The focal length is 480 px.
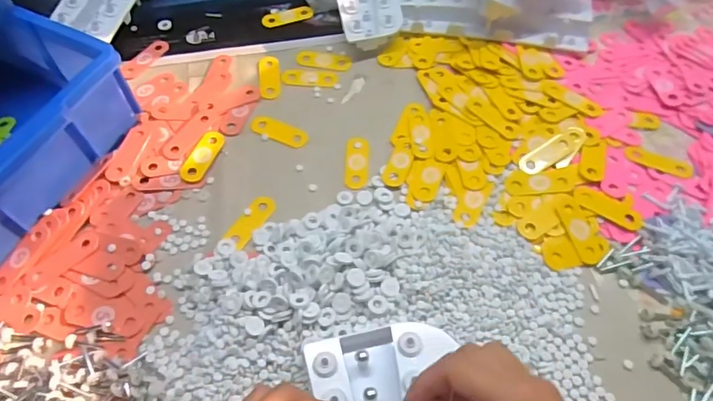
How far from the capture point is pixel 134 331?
0.400m

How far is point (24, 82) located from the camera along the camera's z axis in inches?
21.14

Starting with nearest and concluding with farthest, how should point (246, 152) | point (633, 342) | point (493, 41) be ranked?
point (633, 342), point (246, 152), point (493, 41)

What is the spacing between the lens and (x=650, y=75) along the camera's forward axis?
537 millimetres

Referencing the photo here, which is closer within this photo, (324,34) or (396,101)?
(396,101)

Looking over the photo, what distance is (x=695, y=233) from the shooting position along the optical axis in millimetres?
422

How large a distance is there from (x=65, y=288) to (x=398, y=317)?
28.9 cm

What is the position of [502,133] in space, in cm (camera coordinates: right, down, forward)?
(15.0, -6.9, 49.6)

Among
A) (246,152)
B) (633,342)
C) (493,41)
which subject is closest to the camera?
(633,342)

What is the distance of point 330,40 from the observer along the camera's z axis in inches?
23.10

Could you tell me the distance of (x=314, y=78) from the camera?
552 mm

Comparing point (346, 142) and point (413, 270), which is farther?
point (346, 142)

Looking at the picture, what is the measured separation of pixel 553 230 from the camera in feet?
1.421

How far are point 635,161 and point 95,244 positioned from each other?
52.6cm

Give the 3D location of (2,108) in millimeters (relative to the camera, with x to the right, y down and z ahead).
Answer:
(-396, -103, 539)

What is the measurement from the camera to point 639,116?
507 millimetres

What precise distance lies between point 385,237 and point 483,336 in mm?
115

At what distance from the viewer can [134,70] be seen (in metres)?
0.561

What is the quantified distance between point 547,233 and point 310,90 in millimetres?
293

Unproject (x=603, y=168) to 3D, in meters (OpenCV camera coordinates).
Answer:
(0.239, -0.031, 0.465)

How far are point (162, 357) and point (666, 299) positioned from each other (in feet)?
1.387

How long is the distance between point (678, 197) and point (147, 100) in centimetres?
55.1

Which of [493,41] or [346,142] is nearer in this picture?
[346,142]
